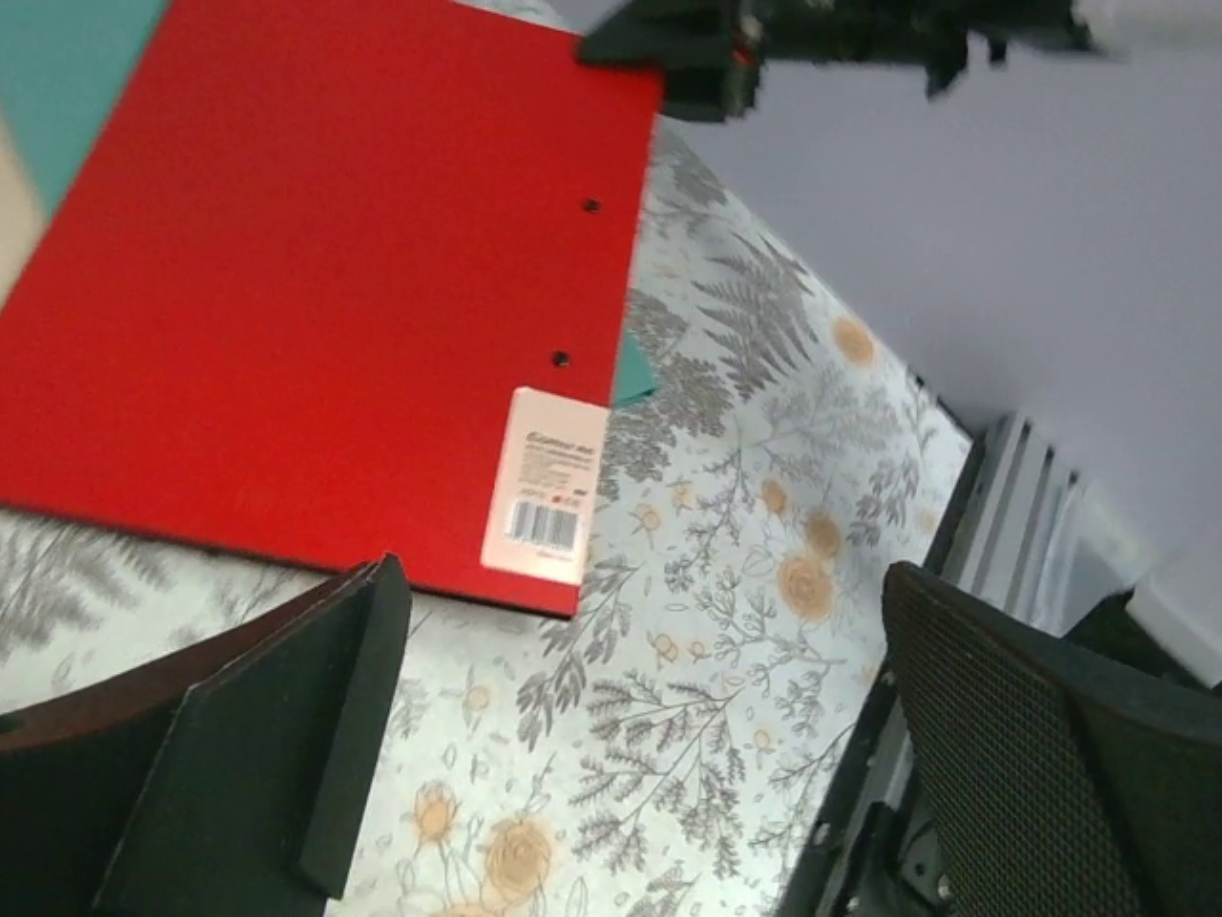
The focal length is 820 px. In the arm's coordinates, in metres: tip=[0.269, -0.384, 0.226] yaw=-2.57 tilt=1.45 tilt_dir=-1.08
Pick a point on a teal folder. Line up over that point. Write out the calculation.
Teal folder: pixel (54, 46)
Going straight down, the gripper lands at: (334, 775)
Gap right in the picture ≈ -0.183 m
Gap up in the picture ≈ 0.284 m
Picture right, in the arm's axes = (cos(yaw), sin(yaw)) = (cos(-2.57), sin(-2.57)) = (-0.841, -0.541)
Picture up, in the arm's axes = (-sin(yaw), cos(yaw)) = (0.541, -0.841)
Move = gap right × picture right + gap up × picture up = -0.183 × (-0.841, -0.541) + 0.284 × (0.541, -0.841) = (0.308, -0.140) m
Target = tip + move = (0.269, -0.384) + (0.308, -0.140) = (0.577, -0.524) m
Distance to move = √(0.308² + (-0.140)²) = 0.338 m
Lined up before the move (within 0.02 m)? 0.338 ≥ 0.02, so no
